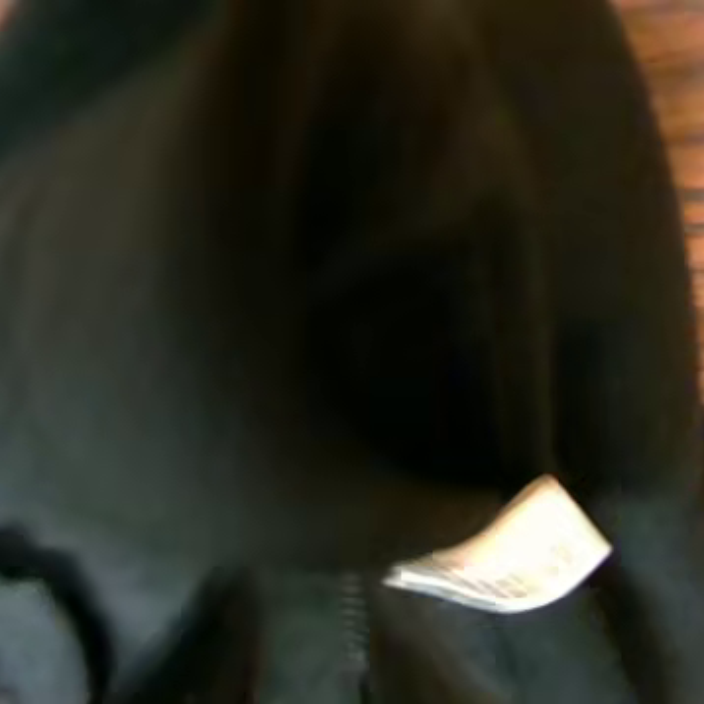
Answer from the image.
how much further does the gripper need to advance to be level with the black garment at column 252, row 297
2.8 cm.
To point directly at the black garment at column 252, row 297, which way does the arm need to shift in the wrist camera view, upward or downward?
Up.
